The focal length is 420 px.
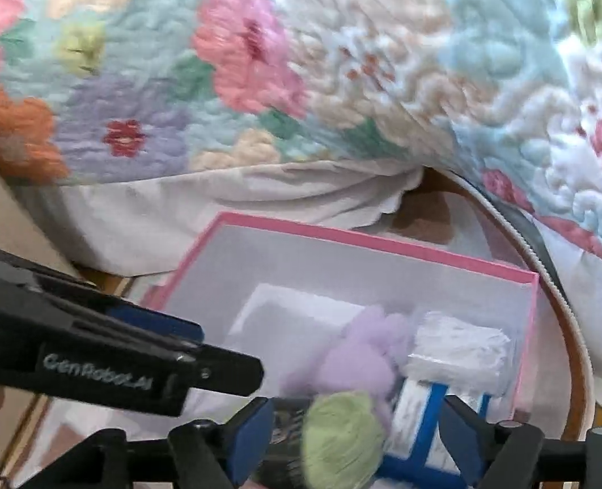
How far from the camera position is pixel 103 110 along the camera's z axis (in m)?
0.394

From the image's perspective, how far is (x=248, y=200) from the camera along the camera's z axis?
455 millimetres

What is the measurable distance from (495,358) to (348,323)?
0.438ft

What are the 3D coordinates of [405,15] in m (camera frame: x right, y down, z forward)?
(0.049, -0.121, 0.191)

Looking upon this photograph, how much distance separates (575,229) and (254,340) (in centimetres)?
30.5

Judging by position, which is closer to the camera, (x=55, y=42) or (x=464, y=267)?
(x=464, y=267)

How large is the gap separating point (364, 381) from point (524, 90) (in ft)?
0.779

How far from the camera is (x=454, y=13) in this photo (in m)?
0.174

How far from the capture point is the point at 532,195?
231 mm

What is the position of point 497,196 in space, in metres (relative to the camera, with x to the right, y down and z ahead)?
(0.137, -0.038, 0.275)

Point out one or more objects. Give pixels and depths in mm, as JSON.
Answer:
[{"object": "flowered quilt", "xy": [416, 60], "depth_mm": 210}, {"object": "purple plush", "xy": [365, 354], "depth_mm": 328}, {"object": "green yarn skein", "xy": [343, 451], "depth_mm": 248}, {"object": "blue-and-white carton", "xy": [416, 428], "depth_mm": 294}, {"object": "white bubble-wrap packet", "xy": [456, 349], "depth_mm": 305}]

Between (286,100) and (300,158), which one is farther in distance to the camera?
(300,158)

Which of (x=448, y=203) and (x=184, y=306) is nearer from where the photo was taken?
(x=184, y=306)

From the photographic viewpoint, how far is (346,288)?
0.386 m

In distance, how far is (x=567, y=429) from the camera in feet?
0.875

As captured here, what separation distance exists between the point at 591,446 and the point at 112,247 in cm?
52.9

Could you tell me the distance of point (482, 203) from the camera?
0.291 meters

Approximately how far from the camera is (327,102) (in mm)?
302
